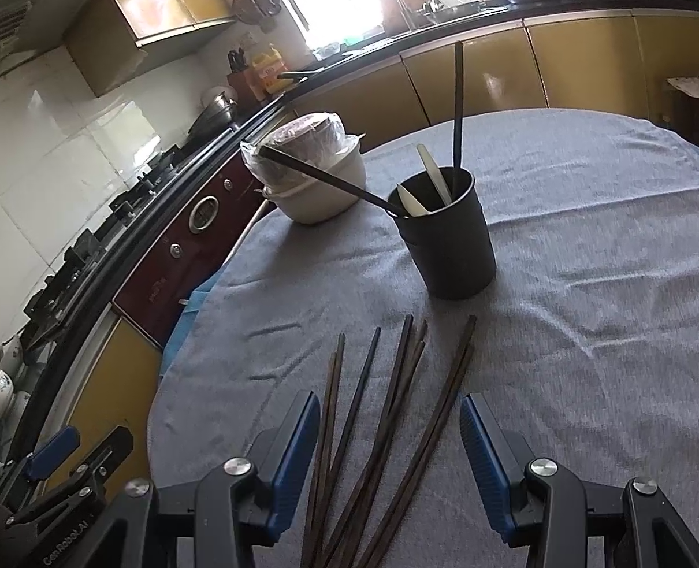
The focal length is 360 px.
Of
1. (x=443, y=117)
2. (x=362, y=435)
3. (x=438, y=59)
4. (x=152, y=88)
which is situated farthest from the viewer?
(x=152, y=88)

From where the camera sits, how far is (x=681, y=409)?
148 millimetres

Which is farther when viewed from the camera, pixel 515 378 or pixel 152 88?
pixel 152 88

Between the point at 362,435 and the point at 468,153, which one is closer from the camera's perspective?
the point at 362,435

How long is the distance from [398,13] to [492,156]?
1241 millimetres

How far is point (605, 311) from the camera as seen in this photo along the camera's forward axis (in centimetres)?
23.3

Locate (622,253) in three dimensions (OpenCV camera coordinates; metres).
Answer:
(0.252, -0.033, 0.259)

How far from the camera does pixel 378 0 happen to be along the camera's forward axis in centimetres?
121.3

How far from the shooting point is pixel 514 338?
26.4 cm

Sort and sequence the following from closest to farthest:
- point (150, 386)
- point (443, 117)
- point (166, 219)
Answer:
point (150, 386) → point (166, 219) → point (443, 117)

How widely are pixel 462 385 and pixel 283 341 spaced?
0.221 metres

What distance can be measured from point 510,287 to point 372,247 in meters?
0.197

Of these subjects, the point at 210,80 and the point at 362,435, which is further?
the point at 210,80

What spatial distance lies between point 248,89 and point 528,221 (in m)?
1.604

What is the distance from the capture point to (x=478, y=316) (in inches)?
11.73

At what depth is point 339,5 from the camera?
1336mm

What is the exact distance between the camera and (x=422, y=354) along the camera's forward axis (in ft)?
0.982

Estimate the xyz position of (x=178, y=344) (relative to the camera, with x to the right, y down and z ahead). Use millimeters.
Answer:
(-282, 94, 530)

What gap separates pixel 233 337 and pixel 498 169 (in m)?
0.436

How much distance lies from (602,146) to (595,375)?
1.193 feet

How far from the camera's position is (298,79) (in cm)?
121.2

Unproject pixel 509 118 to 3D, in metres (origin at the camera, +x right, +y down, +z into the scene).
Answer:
(0.289, -0.315, 0.561)

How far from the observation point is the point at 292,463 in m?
0.089
